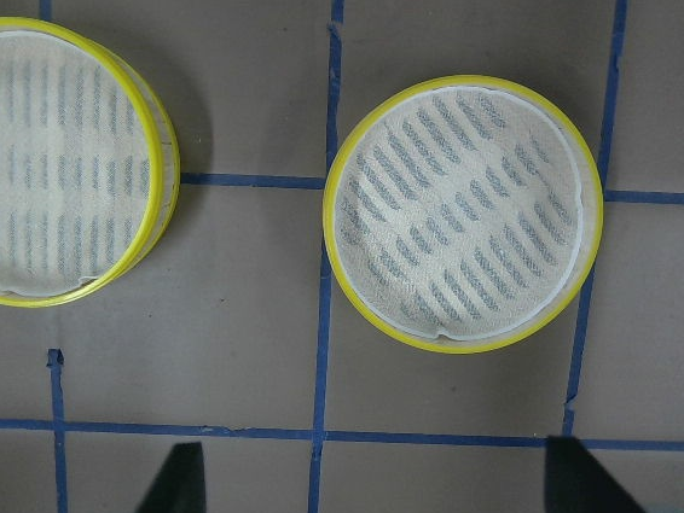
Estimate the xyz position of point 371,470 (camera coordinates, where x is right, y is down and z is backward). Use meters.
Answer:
(0.028, 0.206, -0.545)

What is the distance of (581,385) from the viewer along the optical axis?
0.535 m

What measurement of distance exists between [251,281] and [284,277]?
1.18 inches

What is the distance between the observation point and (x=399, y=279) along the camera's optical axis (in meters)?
0.486

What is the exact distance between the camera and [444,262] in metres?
0.484

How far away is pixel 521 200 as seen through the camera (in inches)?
18.73

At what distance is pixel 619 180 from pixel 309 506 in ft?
1.375

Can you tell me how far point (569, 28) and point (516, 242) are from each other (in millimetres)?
185

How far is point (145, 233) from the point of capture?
1.423 ft

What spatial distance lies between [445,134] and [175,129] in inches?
9.00

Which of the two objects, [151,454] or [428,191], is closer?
[428,191]

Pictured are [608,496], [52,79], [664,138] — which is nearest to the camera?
[608,496]

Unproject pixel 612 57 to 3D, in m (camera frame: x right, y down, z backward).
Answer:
(0.229, -0.169, -0.479)

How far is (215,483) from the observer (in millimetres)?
544

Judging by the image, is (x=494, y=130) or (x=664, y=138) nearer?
(x=494, y=130)

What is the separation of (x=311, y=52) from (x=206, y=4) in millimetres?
95

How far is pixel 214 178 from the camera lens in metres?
0.488

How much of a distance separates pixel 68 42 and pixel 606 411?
1.864 ft

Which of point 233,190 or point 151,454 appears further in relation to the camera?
point 151,454

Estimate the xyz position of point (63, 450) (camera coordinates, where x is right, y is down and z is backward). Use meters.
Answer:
(-0.267, 0.187, -0.534)

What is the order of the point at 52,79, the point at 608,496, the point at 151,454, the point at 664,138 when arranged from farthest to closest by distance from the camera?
the point at 151,454, the point at 664,138, the point at 52,79, the point at 608,496

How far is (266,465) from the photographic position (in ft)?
1.777

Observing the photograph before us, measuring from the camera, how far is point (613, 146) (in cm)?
49.4
